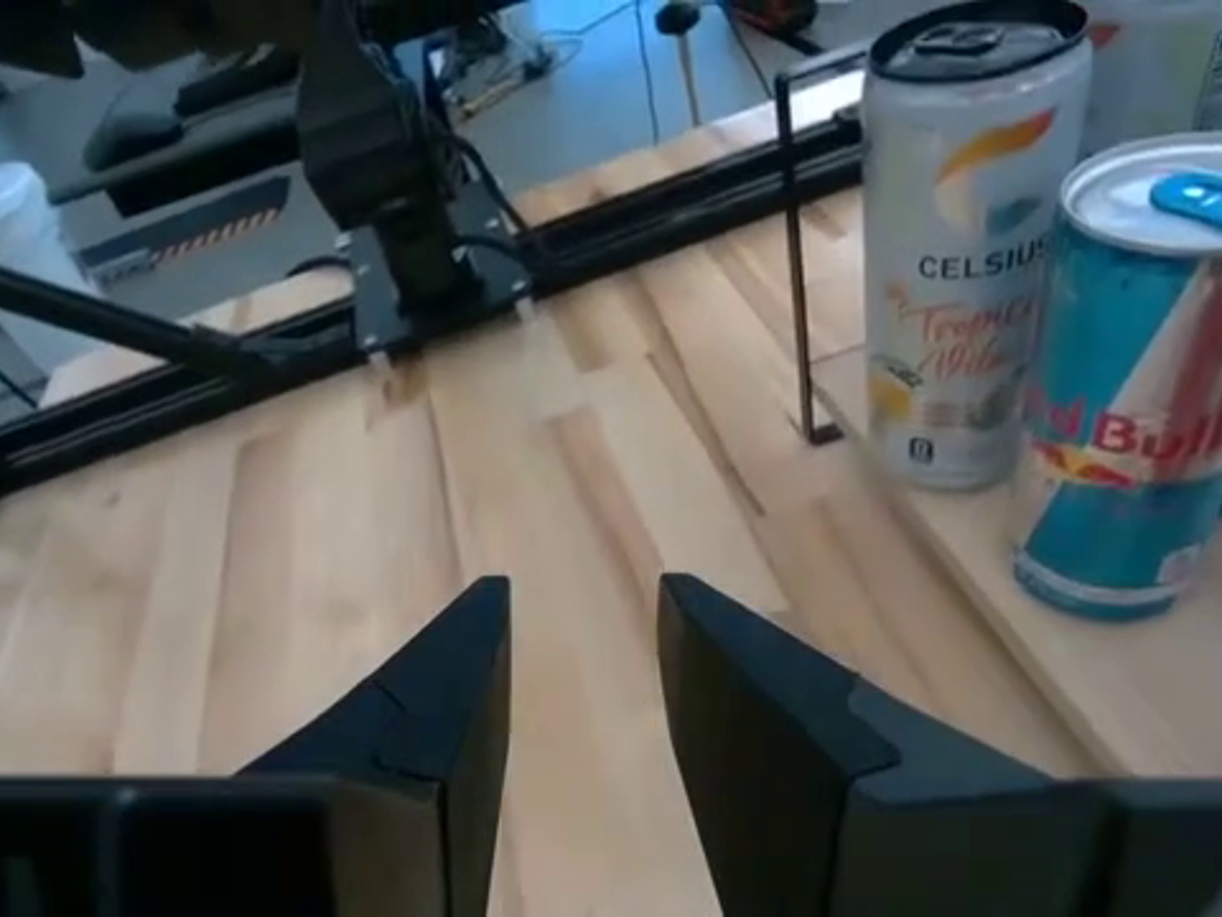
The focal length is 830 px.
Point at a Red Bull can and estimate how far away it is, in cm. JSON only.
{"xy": [1169, 383], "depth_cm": 19.5}
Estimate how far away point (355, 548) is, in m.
0.452
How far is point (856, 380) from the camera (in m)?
0.370
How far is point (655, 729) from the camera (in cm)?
32.5
